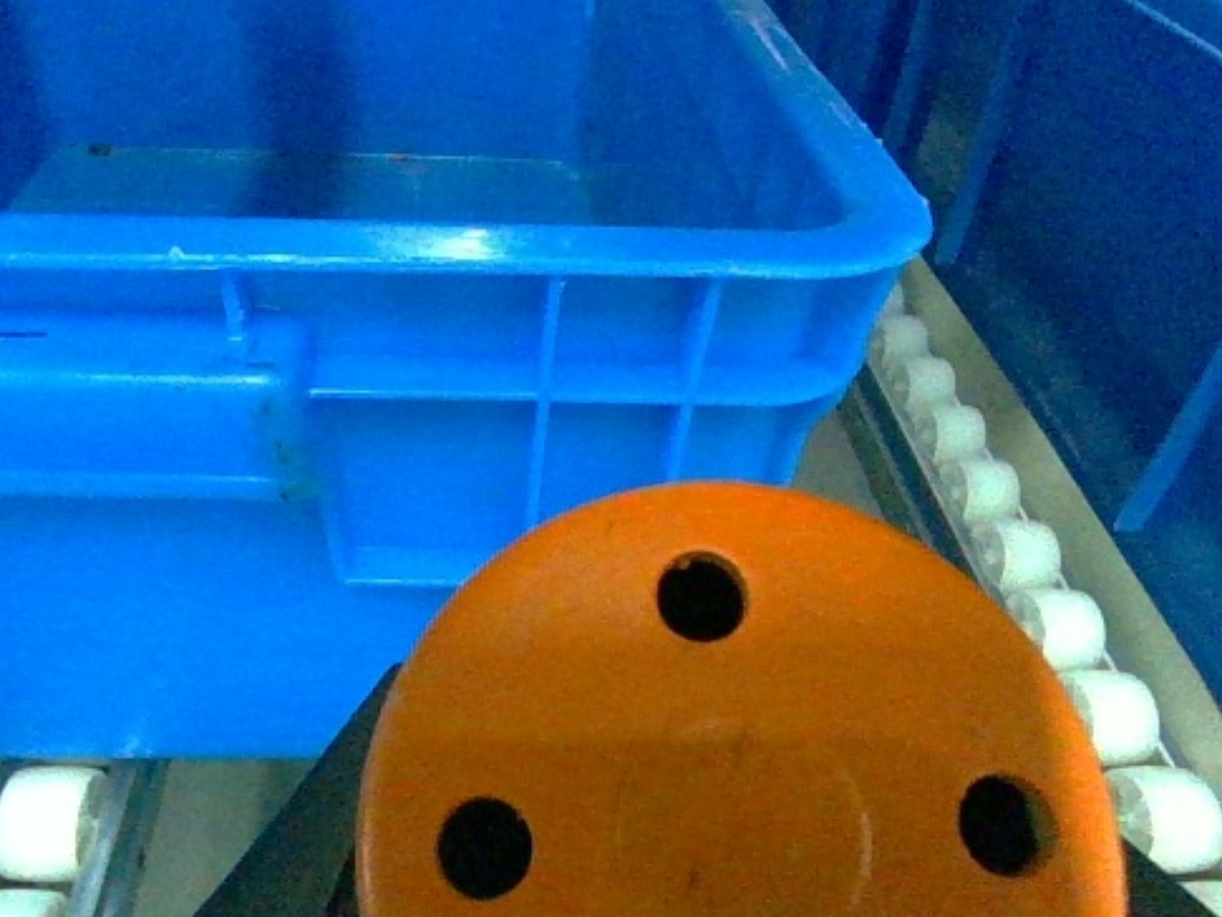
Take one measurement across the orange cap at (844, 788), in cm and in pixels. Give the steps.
Actual size ≈ 4.8 cm
Endpoints: (361, 788), (1107, 788)
Size in the image = 1107 - 361 = 746 px
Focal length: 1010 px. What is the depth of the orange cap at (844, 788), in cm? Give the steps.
Distance from the camera = focal length * actual size / size in the image = 1010 * 4.8 / 746 = 6.5 cm
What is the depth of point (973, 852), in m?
0.065
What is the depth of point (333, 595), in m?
0.194
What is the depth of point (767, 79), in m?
0.233
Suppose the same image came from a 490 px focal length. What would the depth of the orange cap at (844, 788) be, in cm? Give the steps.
Distance from the camera = focal length * actual size / size in the image = 490 * 4.8 / 746 = 3.2 cm
